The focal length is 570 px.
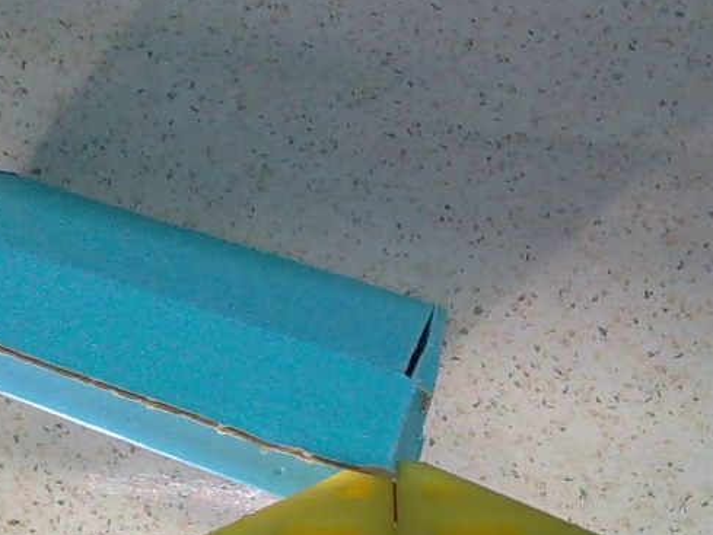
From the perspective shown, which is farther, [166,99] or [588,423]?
[166,99]

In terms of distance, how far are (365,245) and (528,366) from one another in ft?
0.273

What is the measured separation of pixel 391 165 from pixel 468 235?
0.043 m

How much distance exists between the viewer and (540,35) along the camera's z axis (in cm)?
22.9

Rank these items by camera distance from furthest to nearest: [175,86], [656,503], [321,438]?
[175,86] → [656,503] → [321,438]

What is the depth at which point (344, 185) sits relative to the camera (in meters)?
0.241

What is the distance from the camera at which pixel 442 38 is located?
23.5 cm

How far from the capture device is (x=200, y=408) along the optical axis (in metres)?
0.102

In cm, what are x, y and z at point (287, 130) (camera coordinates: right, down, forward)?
(-2.9, -5.8, 24.5)

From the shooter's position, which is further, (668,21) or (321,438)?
(668,21)

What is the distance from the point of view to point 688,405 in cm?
21.7

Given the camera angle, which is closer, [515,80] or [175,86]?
[515,80]

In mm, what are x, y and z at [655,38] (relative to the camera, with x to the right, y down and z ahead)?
(119, -92, 222)

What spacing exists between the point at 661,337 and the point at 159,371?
0.193 metres

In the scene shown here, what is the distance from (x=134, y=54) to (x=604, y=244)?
216 mm

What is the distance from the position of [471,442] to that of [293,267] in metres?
0.101

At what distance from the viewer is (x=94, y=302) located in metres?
0.120

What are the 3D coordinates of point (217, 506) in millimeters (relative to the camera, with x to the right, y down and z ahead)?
(-60, 103, 246)

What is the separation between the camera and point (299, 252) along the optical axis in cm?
24.3

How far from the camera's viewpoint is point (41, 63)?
26.3 cm

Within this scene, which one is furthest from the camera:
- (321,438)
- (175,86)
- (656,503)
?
(175,86)

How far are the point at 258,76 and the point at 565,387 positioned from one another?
182mm

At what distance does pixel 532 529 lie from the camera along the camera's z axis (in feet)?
0.216
